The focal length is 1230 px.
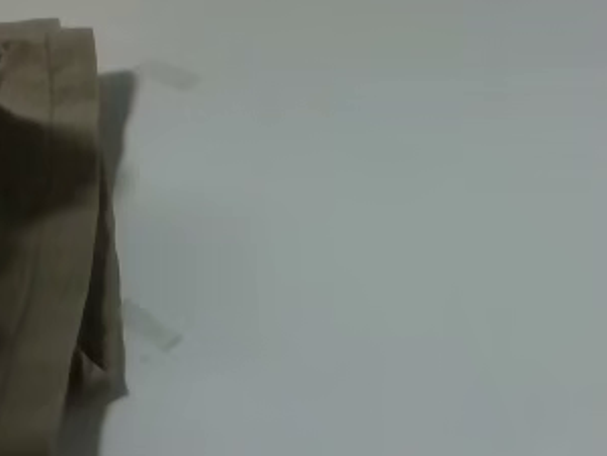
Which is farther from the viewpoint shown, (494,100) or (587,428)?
(494,100)

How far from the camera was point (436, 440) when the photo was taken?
40.7cm

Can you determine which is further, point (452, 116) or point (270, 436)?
point (452, 116)

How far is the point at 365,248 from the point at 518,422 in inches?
3.96

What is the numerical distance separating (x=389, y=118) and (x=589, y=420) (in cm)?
18.0

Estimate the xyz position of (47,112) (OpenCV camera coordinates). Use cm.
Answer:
(-10.4, -4.7, 50.1)

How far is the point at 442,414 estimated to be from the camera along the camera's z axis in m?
0.415

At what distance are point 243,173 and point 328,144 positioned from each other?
1.52 inches

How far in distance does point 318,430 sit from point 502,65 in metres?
0.225

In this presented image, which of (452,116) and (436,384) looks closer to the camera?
(436,384)

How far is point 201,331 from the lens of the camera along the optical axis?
452mm

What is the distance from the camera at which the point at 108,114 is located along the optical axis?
0.545m

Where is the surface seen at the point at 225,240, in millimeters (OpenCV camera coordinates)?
(-31, 5, 485)

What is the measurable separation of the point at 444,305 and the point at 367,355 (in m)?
0.038

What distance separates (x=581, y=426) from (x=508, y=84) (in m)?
0.195

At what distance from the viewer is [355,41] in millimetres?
584

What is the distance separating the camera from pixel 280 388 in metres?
0.430

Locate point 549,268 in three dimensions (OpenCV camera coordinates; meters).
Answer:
(0.095, 0.015, 0.464)

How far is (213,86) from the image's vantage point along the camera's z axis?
553mm

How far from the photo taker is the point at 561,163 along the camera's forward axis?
0.509 meters

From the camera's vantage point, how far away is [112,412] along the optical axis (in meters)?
0.425
